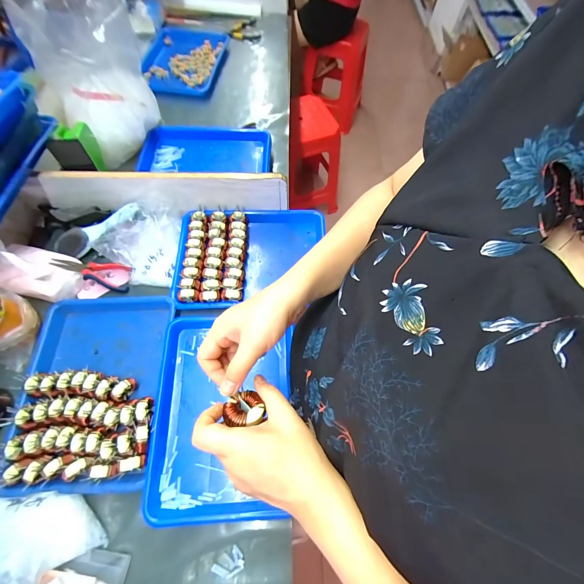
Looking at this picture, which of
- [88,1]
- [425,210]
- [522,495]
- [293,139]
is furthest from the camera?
[293,139]

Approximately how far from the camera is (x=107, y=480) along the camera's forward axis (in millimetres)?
445

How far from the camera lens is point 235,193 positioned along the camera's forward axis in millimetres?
635

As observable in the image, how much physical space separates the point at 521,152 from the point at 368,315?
5.15 inches

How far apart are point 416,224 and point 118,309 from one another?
0.603m

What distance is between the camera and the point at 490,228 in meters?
0.165

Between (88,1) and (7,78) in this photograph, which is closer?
(7,78)

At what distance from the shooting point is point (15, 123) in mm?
550

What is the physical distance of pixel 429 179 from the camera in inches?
8.43

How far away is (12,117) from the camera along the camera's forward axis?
53.3cm

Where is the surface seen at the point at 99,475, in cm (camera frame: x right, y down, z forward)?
(-29.9, 28.5, 44.4)

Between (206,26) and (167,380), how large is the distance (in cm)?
128.2

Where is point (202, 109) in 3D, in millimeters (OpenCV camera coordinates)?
(-278, -563, 883)

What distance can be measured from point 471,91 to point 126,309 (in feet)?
2.114

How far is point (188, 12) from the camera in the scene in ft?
3.471

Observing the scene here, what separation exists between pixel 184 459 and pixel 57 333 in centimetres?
34.9

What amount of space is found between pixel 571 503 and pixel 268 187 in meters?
0.613

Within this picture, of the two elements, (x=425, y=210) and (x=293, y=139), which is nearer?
(x=425, y=210)

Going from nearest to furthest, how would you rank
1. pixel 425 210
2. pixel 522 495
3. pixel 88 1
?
pixel 522 495
pixel 425 210
pixel 88 1

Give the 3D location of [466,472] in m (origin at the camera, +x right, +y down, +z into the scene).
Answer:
(0.087, 0.090, 0.143)

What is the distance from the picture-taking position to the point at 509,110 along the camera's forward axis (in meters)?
0.169

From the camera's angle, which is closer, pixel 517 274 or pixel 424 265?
pixel 517 274

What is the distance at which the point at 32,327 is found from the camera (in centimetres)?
54.9
